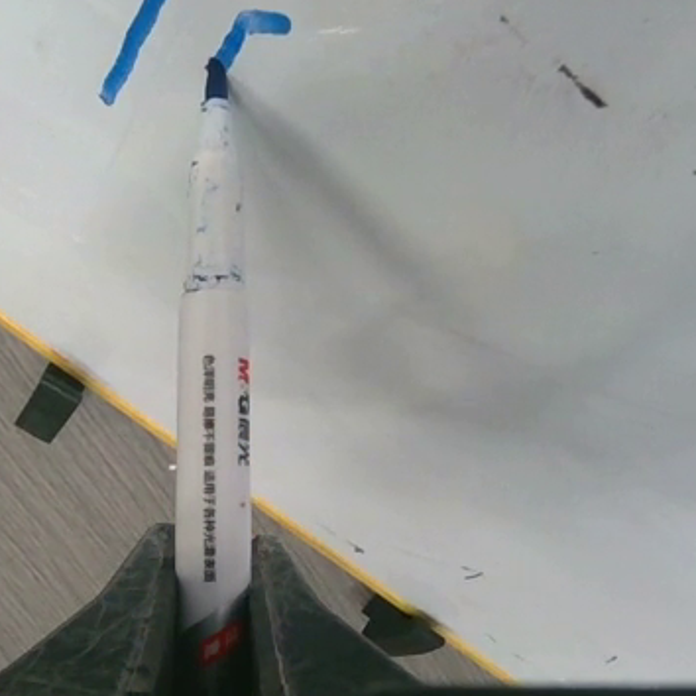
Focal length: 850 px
What distance is the whiteboard from the camera at? 11.9 centimeters
How far does the blue stroke at x=111, y=91 lie from the point of view of this shot? 14.2 centimeters
Actual length of the white marker, please. 8.1 centimeters
